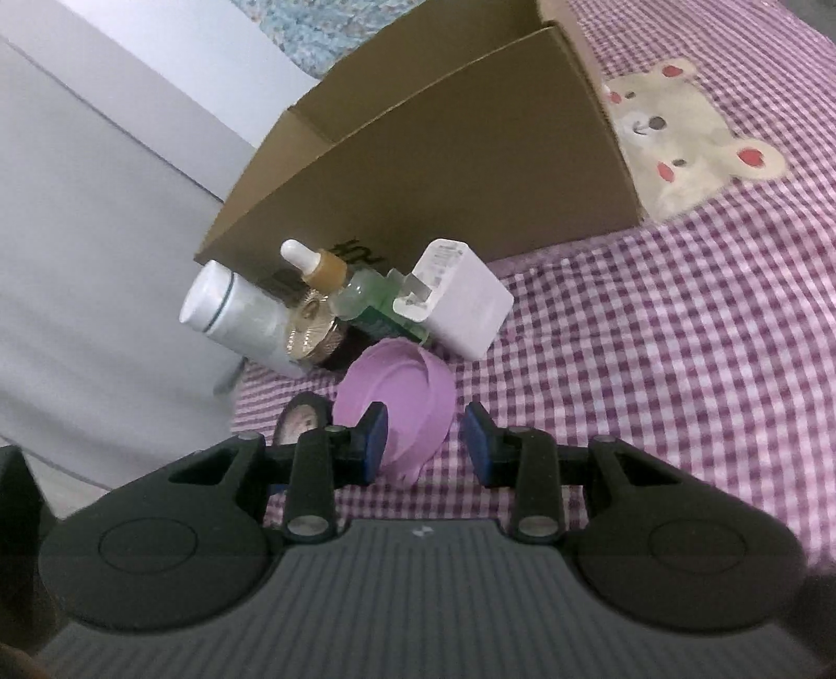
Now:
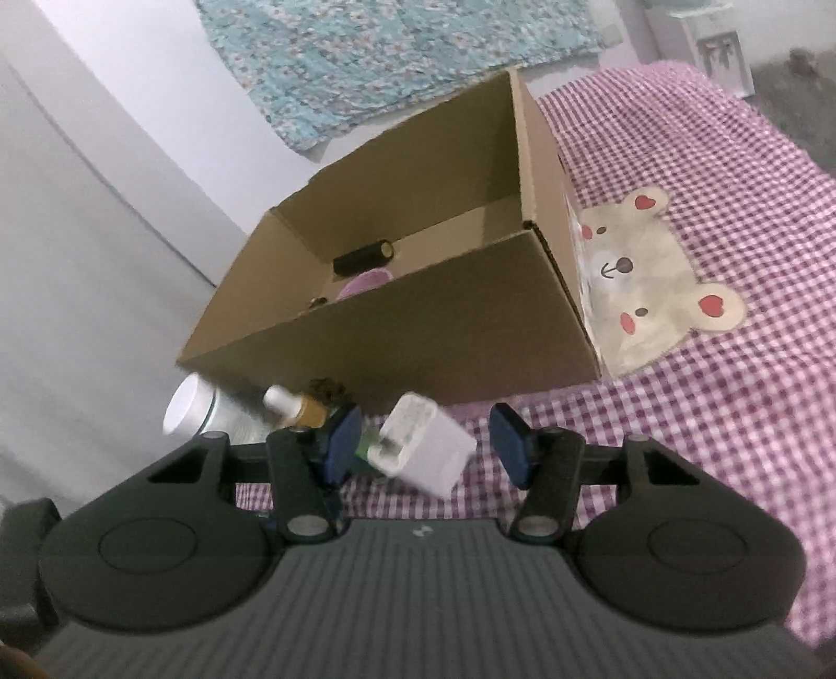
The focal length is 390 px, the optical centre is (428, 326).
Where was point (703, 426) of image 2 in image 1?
[758, 270]
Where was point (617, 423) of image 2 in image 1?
[665, 268]
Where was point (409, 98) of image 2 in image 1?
hidden
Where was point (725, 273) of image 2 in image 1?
[761, 130]
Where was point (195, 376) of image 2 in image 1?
[211, 265]
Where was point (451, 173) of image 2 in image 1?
[471, 53]
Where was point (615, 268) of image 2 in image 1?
[647, 125]
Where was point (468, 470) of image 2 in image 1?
[505, 328]
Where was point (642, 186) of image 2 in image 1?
[668, 58]
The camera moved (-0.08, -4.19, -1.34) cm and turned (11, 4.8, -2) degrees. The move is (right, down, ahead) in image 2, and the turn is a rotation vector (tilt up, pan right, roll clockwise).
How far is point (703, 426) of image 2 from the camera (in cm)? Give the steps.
In image 1: (758, 270)
Lens distortion: too large to triangulate
Estimated depth ~ 14.7 cm
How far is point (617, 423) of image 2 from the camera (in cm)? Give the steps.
In image 1: (665, 268)
Lens distortion: too large to triangulate
Estimated depth ~ 17.5 cm
